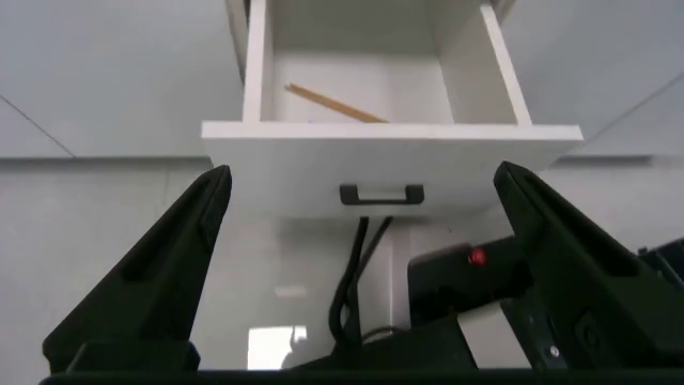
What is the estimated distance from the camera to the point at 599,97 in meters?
0.652

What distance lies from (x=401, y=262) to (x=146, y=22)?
542 millimetres

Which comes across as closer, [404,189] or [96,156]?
[404,189]

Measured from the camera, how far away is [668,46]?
21.51 inches

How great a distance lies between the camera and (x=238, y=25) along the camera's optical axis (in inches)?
17.70

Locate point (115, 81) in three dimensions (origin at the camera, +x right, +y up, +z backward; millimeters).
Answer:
(-333, 178, -521)

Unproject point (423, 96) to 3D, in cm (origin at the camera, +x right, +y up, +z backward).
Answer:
(14.2, 17.0, -57.4)

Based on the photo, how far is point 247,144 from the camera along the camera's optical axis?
0.307 metres

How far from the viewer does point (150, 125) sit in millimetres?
623

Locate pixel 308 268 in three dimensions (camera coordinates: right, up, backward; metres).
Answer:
(-0.068, -0.160, -0.807)

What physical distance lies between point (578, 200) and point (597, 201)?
5.5 centimetres

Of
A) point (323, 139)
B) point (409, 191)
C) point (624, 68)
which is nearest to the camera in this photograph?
point (323, 139)

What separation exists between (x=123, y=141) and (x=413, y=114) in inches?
21.21

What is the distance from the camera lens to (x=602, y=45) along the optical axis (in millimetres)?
531

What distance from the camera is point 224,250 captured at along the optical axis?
2.619 ft

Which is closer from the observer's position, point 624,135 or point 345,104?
point 345,104

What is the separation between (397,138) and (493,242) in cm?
45.5

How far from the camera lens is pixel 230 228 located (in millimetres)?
813

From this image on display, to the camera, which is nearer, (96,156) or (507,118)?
(507,118)

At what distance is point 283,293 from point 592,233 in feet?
2.467

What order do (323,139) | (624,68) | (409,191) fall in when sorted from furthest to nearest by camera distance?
(624,68), (409,191), (323,139)

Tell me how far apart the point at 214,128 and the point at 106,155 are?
0.538 meters

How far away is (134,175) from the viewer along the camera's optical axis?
81.6 cm
